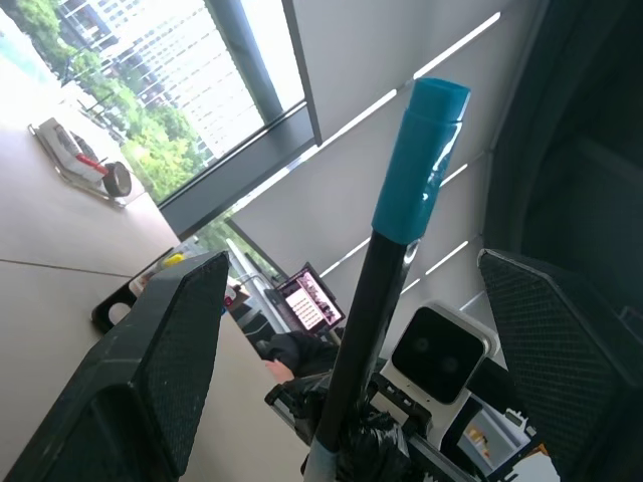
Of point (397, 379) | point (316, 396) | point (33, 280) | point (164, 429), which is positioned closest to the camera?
point (164, 429)

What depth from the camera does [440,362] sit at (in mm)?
205

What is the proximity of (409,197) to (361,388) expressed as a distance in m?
0.053

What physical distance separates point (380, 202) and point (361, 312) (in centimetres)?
2.7

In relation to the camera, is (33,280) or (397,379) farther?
(33,280)

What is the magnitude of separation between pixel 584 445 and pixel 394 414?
137 mm

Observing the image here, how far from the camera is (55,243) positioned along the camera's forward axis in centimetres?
35.2

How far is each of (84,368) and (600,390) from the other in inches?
3.12

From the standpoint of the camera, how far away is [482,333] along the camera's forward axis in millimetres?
202

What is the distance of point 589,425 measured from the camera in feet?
0.205

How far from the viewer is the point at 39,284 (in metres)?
0.293

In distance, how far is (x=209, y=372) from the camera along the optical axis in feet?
0.284

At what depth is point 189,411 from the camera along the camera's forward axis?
2.90 inches

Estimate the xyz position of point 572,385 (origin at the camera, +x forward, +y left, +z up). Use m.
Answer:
(0.066, -0.042, -0.024)

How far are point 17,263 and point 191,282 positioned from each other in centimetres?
28.6

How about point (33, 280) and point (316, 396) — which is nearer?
point (316, 396)

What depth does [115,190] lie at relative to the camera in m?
0.547

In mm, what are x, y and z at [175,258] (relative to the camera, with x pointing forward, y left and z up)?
(343, 127, -12)

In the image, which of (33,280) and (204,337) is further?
(33,280)

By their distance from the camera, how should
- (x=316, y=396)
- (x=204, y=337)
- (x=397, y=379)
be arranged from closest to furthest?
(x=204, y=337), (x=316, y=396), (x=397, y=379)

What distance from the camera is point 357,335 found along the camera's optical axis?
99mm

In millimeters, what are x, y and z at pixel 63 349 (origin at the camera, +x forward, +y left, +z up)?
(268, 176, -72)

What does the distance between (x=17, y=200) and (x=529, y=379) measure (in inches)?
16.15
